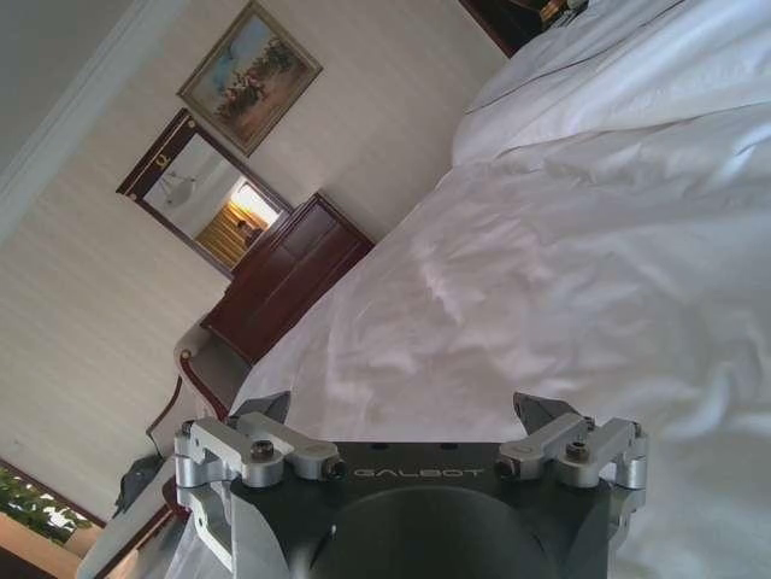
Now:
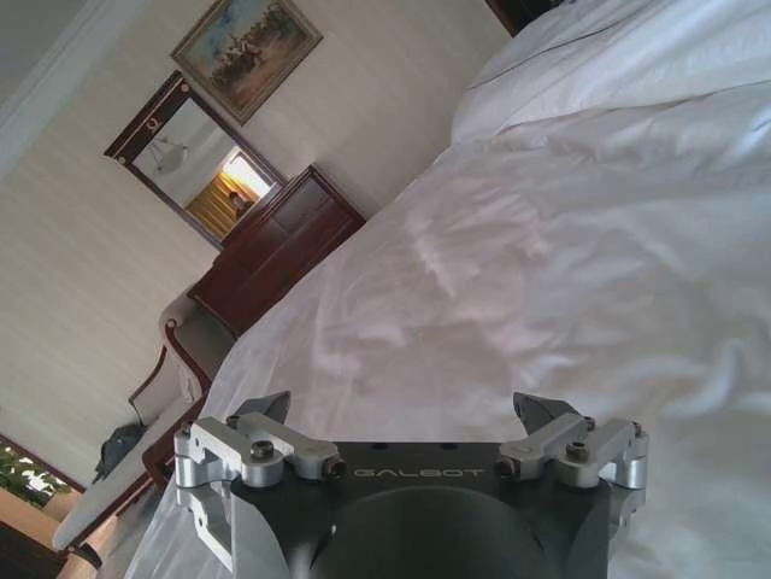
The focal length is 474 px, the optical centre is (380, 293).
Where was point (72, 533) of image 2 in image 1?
[94, 569]
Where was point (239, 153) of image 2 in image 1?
[245, 183]
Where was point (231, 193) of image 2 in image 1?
[240, 222]
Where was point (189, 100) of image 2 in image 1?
[196, 136]
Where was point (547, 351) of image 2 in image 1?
[552, 375]
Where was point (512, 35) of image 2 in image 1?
[508, 56]
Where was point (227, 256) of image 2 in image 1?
[237, 285]
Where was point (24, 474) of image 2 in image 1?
[45, 511]
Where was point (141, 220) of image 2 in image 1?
[153, 253]
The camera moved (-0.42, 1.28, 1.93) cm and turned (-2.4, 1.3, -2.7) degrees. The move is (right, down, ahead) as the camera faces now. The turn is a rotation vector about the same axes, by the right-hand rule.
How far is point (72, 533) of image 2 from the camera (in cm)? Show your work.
In image 1: (94, 569)
Lens distortion: small
With the camera's turn undone = (94, 569) rotated by (2.4, -1.3, 2.7) degrees = (74, 533)
Parallax in x = 74 − 72 = 2 px, too small to triangulate
Depth ≈ 317.0 cm
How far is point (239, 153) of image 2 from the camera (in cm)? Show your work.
In image 1: (245, 183)
Lens distortion: small
With the camera's turn undone = (245, 183) rotated by (2.4, -1.3, 2.7) degrees = (238, 154)
Parallax in x = 238 − 239 = -1 px, too small to triangulate
Depth ≈ 322.7 cm
